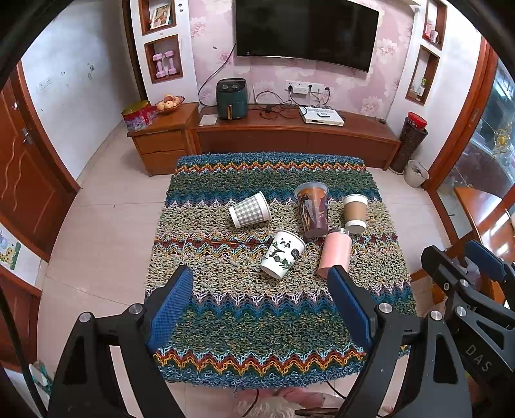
A person facing the same way as the camera: which side of the grey checked cup at (249, 211) is the brown paper cup at (355, 213) on for them, left or right? Answer: Right
Which way would you flick the brown paper cup at (355, 213), left or right from the camera's view, to widen its gap to the grey checked cup at (249, 211)? Answer: Right
